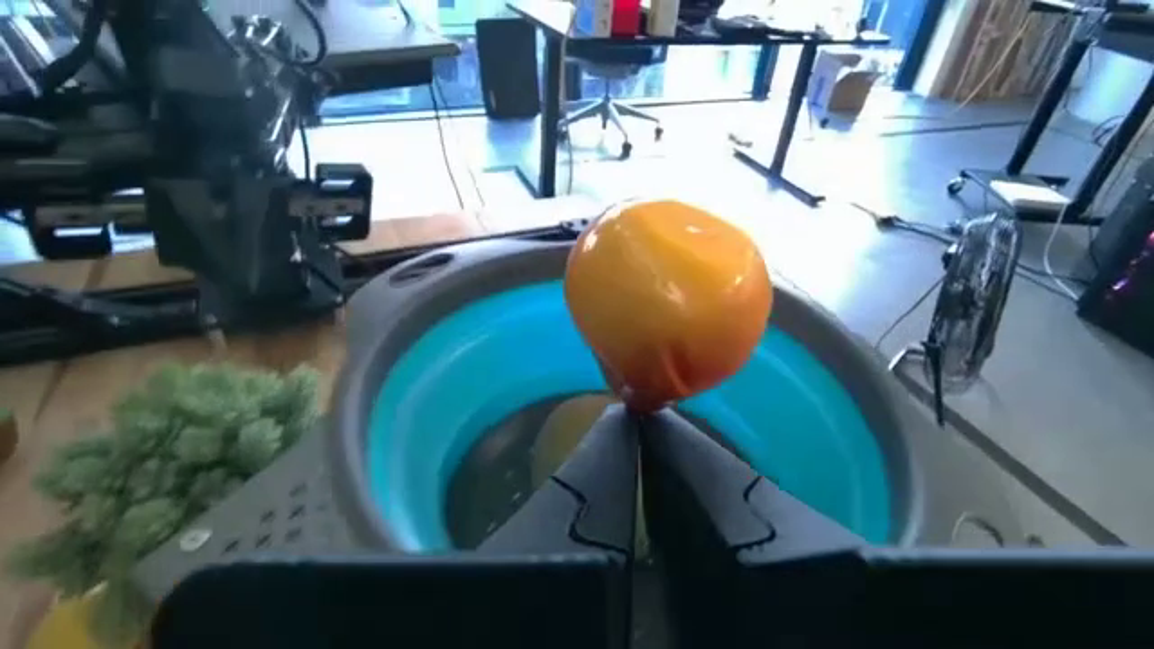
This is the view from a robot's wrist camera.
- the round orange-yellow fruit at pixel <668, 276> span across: 30 mm.
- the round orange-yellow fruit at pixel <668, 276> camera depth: 84 mm.
